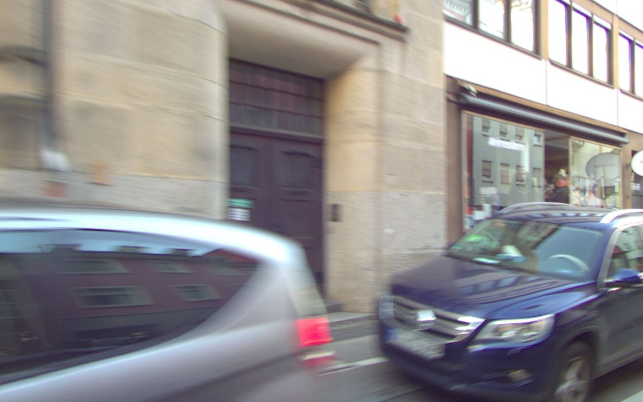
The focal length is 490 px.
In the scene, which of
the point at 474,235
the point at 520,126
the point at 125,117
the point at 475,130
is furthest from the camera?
the point at 475,130

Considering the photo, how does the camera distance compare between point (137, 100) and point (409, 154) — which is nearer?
point (137, 100)

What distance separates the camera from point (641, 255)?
16.2 ft

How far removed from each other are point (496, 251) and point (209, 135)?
10.8 feet

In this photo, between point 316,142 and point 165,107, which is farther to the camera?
point 316,142

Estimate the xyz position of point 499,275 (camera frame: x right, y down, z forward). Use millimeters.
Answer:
(1528, 615, 4270)

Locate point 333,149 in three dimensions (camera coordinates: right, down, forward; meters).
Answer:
(0.18, -0.76, 7.56)

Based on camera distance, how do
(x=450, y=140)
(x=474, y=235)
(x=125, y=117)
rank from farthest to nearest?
(x=450, y=140) → (x=474, y=235) → (x=125, y=117)

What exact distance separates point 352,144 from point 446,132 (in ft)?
6.29

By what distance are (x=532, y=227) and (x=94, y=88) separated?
4.52m

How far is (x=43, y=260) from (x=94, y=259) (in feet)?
0.53

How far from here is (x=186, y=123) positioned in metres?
5.35

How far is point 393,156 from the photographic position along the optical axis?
7.43 metres

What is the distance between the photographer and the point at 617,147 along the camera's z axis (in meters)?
13.9

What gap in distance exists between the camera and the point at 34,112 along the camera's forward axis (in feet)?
14.5

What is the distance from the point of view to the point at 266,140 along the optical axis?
7.02m

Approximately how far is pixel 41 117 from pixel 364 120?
167 inches

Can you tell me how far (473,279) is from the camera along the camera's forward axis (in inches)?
164

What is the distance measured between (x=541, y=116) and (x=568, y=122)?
1.20 metres

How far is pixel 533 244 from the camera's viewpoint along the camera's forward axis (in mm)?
5389

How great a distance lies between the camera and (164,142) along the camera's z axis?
520 cm

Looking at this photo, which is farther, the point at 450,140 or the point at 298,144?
the point at 450,140

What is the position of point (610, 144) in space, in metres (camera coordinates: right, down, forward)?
(7.97, -1.49, 14.01)
